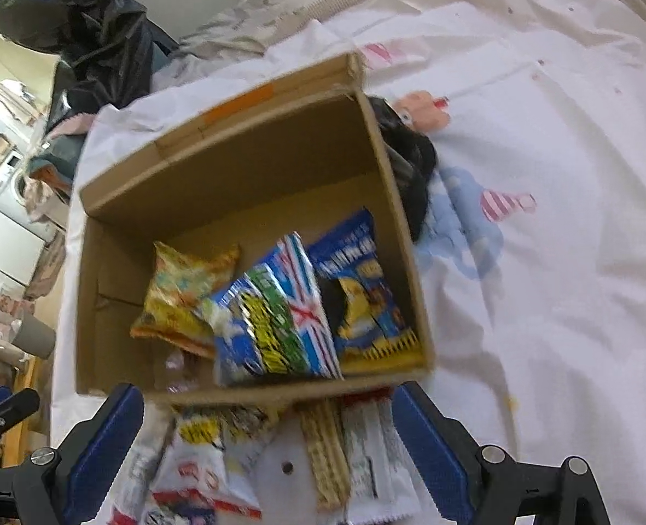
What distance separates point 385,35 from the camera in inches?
20.43

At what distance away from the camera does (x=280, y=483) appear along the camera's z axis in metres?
0.210

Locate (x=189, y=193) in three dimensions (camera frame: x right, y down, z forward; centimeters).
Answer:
(-11.9, -6.5, 28.6)

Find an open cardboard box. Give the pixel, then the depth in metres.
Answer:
[99,269], 0.276 metres

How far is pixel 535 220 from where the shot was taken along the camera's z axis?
0.785ft

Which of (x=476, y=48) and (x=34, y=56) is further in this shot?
(x=34, y=56)

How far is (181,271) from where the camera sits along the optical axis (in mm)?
278

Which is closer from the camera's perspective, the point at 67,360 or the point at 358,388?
the point at 358,388

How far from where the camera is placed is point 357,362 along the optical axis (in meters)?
0.228

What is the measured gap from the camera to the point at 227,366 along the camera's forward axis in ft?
0.774

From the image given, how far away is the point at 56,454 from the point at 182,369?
251 mm

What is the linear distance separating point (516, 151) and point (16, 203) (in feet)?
9.989

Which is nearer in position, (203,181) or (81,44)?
(203,181)

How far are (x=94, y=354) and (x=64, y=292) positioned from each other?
0.274 meters

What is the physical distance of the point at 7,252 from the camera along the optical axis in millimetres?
1697

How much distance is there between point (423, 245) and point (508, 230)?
0.077 meters

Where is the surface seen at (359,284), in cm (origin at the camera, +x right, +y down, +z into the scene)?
(2.5, 1.5, 23.1)

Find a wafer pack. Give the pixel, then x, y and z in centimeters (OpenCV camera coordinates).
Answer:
(327, 455), at (0.8, 13.2, 20.5)

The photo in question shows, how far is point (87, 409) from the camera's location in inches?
12.33

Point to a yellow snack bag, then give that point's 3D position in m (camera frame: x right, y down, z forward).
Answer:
(182, 290), at (-0.120, 0.023, 0.272)

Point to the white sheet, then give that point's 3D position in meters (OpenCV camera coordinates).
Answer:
[554, 257], at (0.184, -0.008, 0.219)
